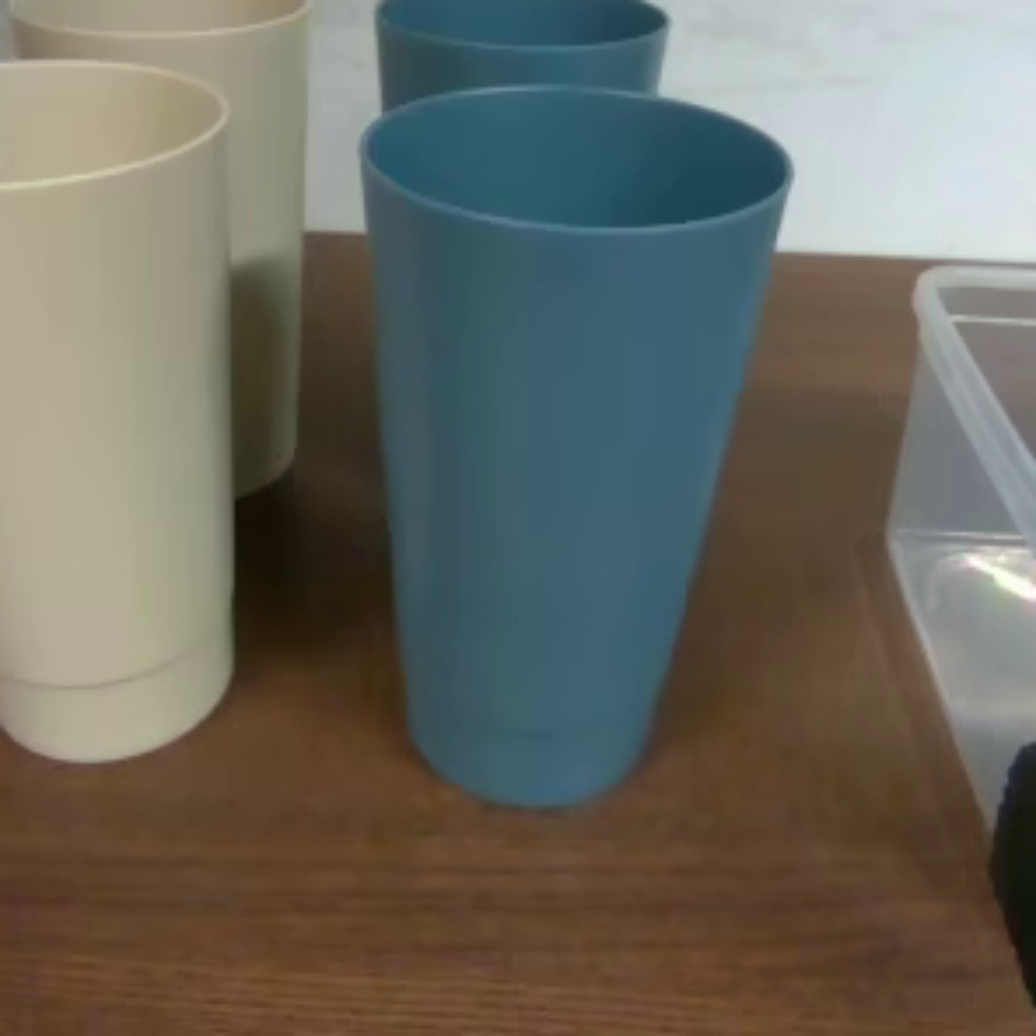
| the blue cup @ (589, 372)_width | 0.074 m |
